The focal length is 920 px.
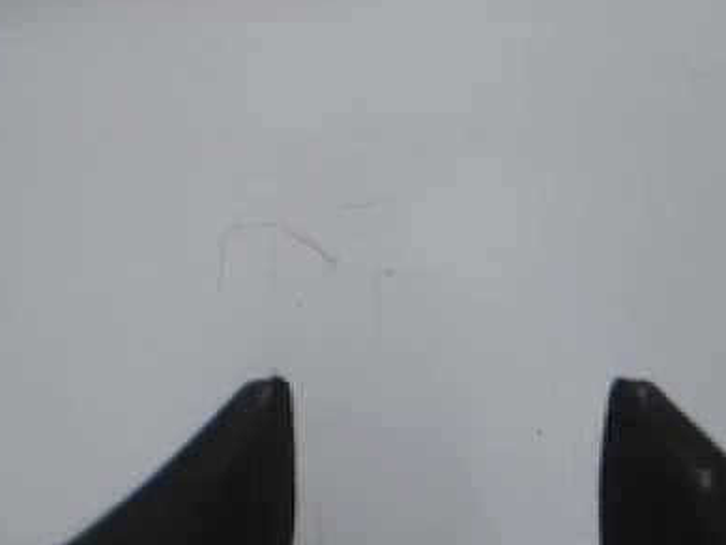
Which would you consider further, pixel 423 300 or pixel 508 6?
pixel 508 6

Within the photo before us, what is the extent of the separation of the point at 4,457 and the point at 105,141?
0.177 m

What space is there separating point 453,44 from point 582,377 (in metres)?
0.223

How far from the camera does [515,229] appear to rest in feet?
1.390

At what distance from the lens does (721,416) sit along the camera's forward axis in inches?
14.01

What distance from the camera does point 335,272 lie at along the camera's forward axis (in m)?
0.419

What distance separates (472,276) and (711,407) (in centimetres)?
11.4

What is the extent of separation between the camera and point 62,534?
1.169 ft

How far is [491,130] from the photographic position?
0.465m

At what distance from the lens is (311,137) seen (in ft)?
1.558

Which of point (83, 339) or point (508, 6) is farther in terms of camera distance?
point (508, 6)

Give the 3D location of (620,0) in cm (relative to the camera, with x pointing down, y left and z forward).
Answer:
(-15.8, -15.0, 52.0)

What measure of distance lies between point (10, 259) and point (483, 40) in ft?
0.889

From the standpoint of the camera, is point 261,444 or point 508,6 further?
point 508,6

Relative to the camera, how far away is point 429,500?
34.9cm

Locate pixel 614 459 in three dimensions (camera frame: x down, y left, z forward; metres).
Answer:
(0.022, -0.030, 0.110)

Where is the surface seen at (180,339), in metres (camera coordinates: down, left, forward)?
(0.028, 0.078, 0.404)

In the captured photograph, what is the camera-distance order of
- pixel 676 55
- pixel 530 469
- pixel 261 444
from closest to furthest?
pixel 261 444
pixel 530 469
pixel 676 55

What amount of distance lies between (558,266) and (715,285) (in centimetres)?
6.8

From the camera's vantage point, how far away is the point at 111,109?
50.2cm

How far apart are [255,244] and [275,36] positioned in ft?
0.514

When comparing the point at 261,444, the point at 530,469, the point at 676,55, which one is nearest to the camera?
the point at 261,444

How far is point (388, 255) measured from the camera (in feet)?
1.385
